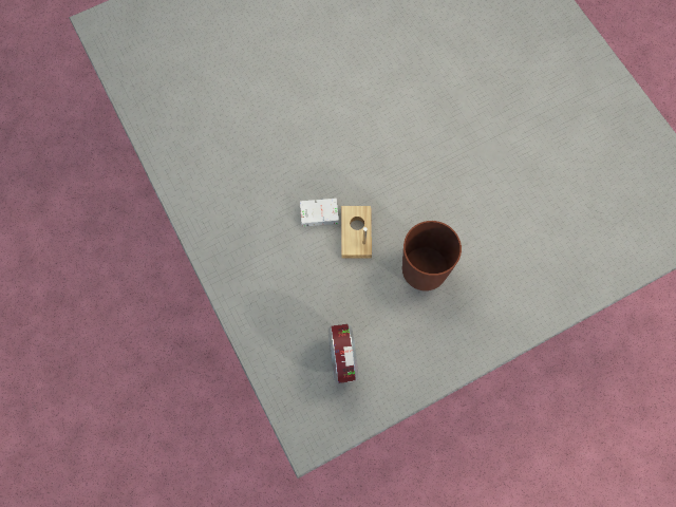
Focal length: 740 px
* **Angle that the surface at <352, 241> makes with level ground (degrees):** 0
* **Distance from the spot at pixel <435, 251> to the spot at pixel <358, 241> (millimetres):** 125
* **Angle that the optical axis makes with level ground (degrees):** 71
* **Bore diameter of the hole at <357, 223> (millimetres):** 24
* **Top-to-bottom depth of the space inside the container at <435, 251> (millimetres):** 99
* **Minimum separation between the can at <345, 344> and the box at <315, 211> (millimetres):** 180
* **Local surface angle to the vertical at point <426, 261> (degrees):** 90
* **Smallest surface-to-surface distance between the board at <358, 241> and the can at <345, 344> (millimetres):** 121
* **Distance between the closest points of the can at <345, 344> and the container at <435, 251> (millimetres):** 119
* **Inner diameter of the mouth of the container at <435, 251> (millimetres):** 80
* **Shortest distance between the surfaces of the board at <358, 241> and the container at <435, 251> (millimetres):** 50
